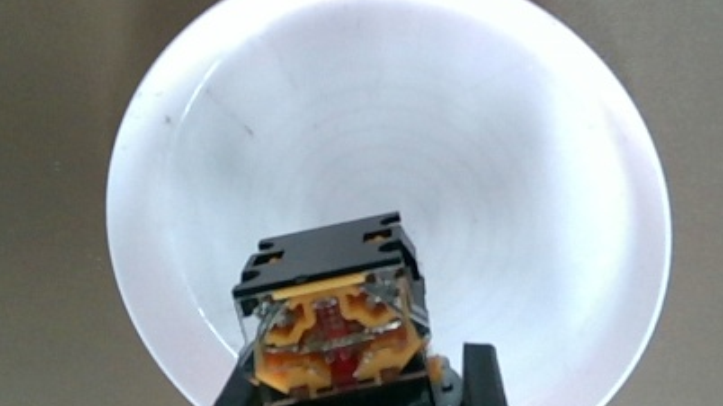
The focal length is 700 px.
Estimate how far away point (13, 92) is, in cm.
24.6
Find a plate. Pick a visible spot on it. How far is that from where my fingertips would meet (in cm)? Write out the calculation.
Where the fingertips would meet: pixel (375, 385), depth ~ 16.4 cm
Plate: pixel (348, 88), depth ~ 23.0 cm
Forward = object depth - fingertip depth = 23.0 - 16.4 = 6.6 cm
Right of the fingertips ~ -1.4 cm
Down from the fingertips ~ -7.4 cm
Total distance = sqrt(forward**2 + right**2 + down**2) = sqrt(6.6**2 + (-1.4)**2 + (-7.4)**2) = 10.0 cm
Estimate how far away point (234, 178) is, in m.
0.243
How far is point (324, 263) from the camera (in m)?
0.136
